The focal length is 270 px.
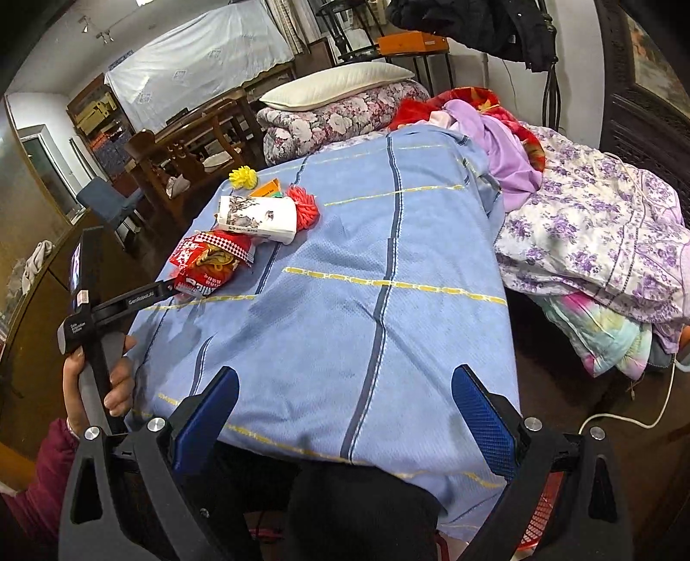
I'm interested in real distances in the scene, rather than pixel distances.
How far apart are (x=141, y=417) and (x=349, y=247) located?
0.32 m

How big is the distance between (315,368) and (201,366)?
12.1cm

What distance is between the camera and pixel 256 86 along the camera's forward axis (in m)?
2.22

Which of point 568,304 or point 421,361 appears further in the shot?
point 568,304

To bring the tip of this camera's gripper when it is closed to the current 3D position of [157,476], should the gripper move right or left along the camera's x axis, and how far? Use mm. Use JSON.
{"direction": "left", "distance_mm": 50}

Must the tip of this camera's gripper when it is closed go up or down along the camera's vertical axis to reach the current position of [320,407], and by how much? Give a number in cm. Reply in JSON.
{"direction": "down", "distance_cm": 4.5}

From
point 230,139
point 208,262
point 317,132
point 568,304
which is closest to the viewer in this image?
point 208,262

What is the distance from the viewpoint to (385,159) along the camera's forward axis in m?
0.38

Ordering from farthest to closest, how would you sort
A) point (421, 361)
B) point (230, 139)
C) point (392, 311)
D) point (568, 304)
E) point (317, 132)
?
1. point (230, 139)
2. point (317, 132)
3. point (568, 304)
4. point (392, 311)
5. point (421, 361)

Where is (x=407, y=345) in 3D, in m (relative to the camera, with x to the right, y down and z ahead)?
(0.045, 0.038, 0.190)

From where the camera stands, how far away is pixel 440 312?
0.647 feet

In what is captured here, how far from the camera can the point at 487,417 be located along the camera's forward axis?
77 mm

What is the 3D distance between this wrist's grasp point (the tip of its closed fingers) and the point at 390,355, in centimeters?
6.9

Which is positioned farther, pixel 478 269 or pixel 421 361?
pixel 478 269

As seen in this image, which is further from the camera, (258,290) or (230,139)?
(230,139)

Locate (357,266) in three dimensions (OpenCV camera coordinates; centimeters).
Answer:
(1.0, -2.6, 24.2)

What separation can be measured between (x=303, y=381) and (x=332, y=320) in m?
0.06

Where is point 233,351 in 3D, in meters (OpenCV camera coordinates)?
(-0.104, 0.053, 0.226)

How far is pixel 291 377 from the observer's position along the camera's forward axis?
0.656ft

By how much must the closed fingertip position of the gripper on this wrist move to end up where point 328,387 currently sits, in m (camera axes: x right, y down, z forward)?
(-0.014, 0.032, 0.058)

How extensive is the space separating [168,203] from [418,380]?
1.29 m

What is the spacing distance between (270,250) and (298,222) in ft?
0.16

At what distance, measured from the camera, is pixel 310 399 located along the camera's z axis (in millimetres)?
185

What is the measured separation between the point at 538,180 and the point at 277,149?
983mm

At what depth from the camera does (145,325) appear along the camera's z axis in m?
0.31

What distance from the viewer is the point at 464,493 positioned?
0.16 metres

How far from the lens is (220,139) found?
902 mm
